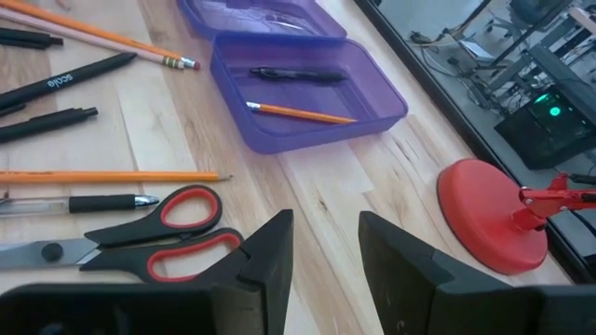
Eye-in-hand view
**Swinging the camera right or left would put the black pen seen at (40, 88) closer to the centre of view. Which is it?
A) left
B) right**
A

**If the pencil seen at (267, 108) were pushed straight toward the black pen seen at (40, 88), which way would it move from the camera's view, right or left?
A) left
B) right**
A

